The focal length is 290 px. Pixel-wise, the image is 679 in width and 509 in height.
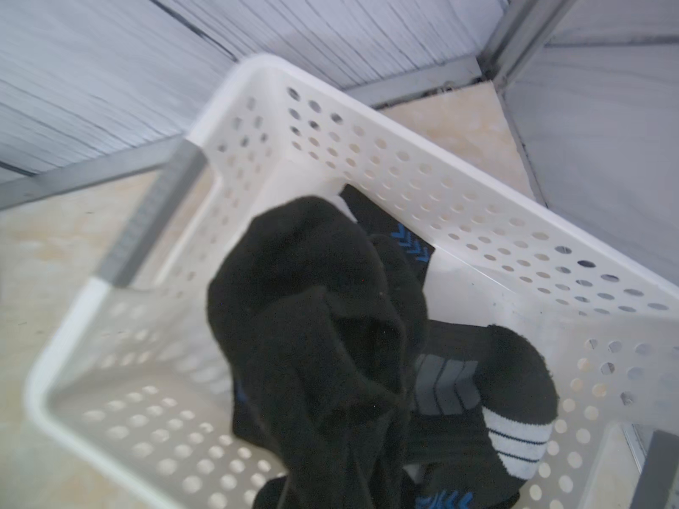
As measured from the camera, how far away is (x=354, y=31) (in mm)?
215

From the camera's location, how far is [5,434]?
18.8 centimetres

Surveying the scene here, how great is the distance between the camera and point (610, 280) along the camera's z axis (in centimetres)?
17.2

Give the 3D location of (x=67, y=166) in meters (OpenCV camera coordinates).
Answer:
(-0.234, -0.070, 0.238)

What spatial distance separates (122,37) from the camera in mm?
174

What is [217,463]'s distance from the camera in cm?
15.0

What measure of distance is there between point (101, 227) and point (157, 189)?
12.5cm

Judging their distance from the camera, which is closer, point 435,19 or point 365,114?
point 365,114

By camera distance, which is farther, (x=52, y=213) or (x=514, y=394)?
(x=52, y=213)

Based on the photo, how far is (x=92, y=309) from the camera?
13.1 cm

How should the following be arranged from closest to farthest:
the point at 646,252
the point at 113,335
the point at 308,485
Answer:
the point at 308,485 < the point at 113,335 < the point at 646,252

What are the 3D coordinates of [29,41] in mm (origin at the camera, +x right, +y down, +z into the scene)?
(-176, -113, 161)

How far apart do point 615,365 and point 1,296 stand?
1.453 ft

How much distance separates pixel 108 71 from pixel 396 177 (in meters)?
0.200

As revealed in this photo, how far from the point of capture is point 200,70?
0.674ft

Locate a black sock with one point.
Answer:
(312, 309)

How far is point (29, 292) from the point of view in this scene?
20.8 cm

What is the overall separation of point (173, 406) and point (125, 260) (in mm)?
93
